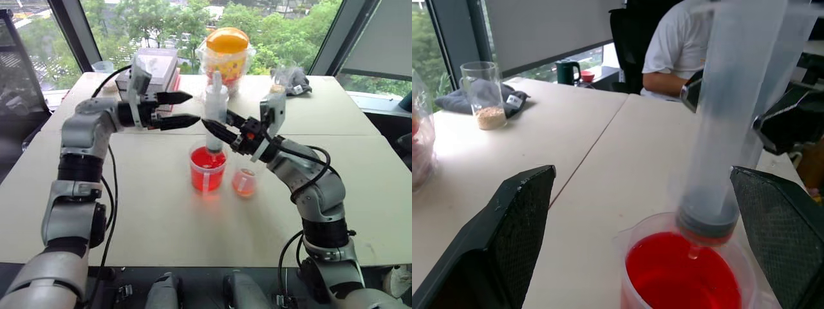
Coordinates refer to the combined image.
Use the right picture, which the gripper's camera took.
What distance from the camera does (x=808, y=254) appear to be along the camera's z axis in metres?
0.06

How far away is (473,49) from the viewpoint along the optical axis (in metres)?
0.86

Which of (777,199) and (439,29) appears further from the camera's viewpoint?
(439,29)

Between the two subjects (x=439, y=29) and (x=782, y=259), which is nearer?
(x=782, y=259)

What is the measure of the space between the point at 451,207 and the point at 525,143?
0.596ft

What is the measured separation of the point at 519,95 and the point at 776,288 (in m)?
0.62

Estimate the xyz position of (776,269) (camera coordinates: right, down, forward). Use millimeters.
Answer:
(45, 33, 71)

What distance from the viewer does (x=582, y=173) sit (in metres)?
0.41

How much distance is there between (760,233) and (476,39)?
1.02m

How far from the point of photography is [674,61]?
98.6cm

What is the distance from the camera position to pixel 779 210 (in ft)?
0.23

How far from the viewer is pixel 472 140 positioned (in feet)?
1.54

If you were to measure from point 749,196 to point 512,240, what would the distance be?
0.247 feet

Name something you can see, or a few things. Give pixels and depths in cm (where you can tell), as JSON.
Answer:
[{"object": "red liquid", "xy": [682, 283]}, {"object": "person", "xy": [682, 45], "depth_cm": 95.6}, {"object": "barrel", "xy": [706, 218], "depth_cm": 17.2}]

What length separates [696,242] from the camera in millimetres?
188

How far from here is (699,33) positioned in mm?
938

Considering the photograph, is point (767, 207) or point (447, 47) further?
point (447, 47)

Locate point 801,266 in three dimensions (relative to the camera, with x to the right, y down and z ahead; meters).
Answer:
(0.045, 0.027, 0.062)
